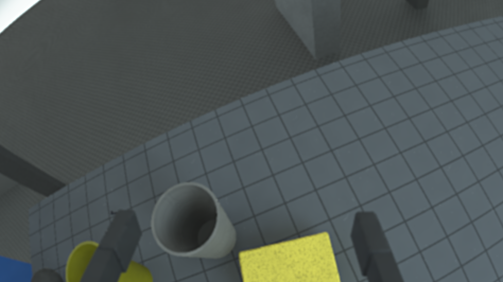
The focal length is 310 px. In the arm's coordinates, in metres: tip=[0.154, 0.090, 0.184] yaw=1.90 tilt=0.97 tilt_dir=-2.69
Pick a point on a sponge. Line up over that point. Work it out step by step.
Sponge: at (289, 271)
Where the gripper would land if it went straight down: (290, 268)
Error right in the image: about -0.001 m
Error up in the image: about -0.003 m
Image right, in the arm's axes = (cos(yaw), sin(yaw)) = (cos(1.90), sin(1.90)) = (-0.323, 0.946)
Image up, in the arm's axes = (-sin(yaw), cos(yaw)) = (-0.946, -0.323)
Move = error right * image right + error up * image up = -0.001 * (-0.323, 0.946) + (-0.003) * (-0.946, -0.323) = (0.003, 0.000) m
Target = tip + move = (0.154, 0.090) + (0.003, 0.000) = (0.157, 0.090) m
Length of the move = sqrt(0.003^2 + 0.000^2) = 0.003 m
Already lined up (within 0.02 m)? 0.003 < 0.02, so yes
